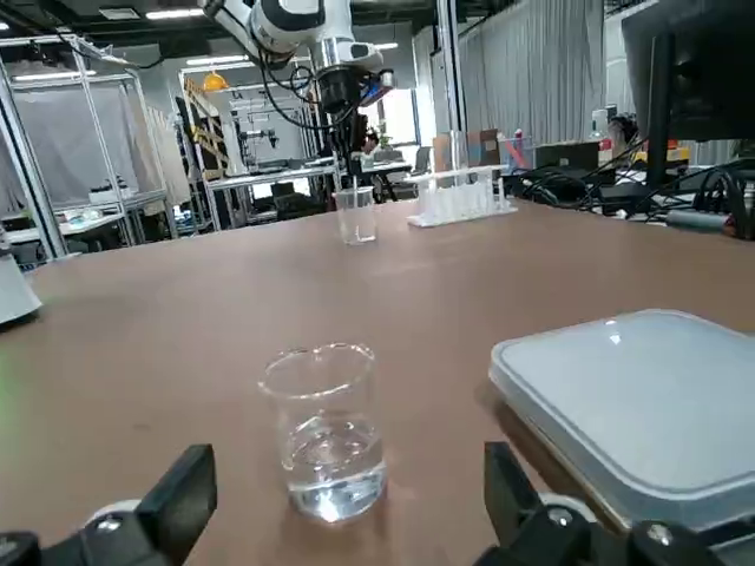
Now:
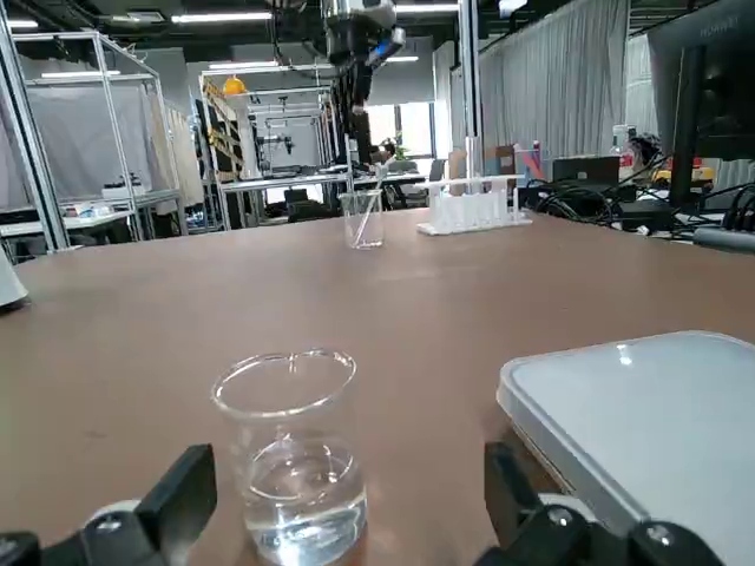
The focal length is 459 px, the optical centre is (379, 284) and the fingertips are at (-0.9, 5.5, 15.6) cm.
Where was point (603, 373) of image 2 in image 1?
[584, 349]
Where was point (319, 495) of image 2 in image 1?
[346, 462]
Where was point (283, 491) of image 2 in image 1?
[318, 459]
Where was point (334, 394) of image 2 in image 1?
[357, 378]
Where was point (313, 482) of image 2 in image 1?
[340, 452]
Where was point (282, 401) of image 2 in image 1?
[313, 386]
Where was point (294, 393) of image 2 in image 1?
[321, 379]
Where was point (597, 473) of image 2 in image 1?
[585, 443]
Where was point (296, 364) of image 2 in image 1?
[321, 356]
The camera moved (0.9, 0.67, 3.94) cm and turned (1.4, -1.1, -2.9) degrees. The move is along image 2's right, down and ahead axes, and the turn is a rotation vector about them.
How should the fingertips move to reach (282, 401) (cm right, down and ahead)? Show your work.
In image 1: (313, 386)
Lens distortion: small
With the camera's turn undone = (313, 386) rotated by (-1.4, 1.1, 2.9) degrees = (316, 394)
Shift in x = 316 - 282 = 34 px
Pixels from centre = 316 - 379 = -63 px
Depth = (focal length * move right - pixels from centre * move ahead) / shift = (459 * 0.9 - (-63) * 3.94) / 34 = (413.1 - (-248.22)) / 34 = 661.32 / 34 = 19.5 cm
Right of the camera = (x - centre x) * depth / focal length = (282 - 379) * 19.5 / 459 = -4.1 cm
Down from the camera = (y - centre y) * depth / focal length = (401 - 284) * 19.5 / 459 = 5.0 cm
From the fingertips = (right, down, depth) - fingertips = (-4.1, 5.0, 19.5) - (-0.9, 5.5, 15.6) = (-3.2, -0.5, 3.9) cm
Between the fingers? no
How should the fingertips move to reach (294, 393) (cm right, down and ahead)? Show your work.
In image 1: (321, 379)
Lens distortion: small
With the camera's turn undone = (321, 379) rotated by (-1.4, 1.1, 2.9) degrees = (325, 388)
Shift in x = 325 - 294 = 31 px
Pixels from centre = 325 - 379 = -54 px
Depth = (focal length * move right - pixels from centre * move ahead) / shift = (459 * 0.9 - (-54) * 3.94) / 31 = (413.1 - (-212.76)) / 31 = 625.86 / 31 = 20.2 cm
Right of the camera = (x - centre x) * depth / focal length = (294 - 379) * 20.2 / 459 = -3.7 cm
Down from the camera = (y - centre y) * depth / focal length = (393 - 284) * 20.2 / 459 = 4.8 cm
From the fingertips = (right, down, depth) - fingertips = (-3.7, 4.8, 20.2) - (-0.9, 5.5, 15.6) = (-2.8, -0.7, 4.6) cm
Between the fingers? no
